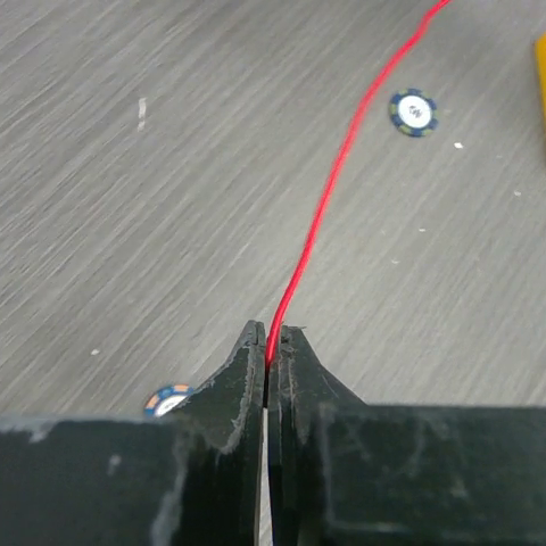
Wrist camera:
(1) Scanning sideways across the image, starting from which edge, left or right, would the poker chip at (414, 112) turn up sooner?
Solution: Right.
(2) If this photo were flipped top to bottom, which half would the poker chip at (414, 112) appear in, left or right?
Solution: Right.
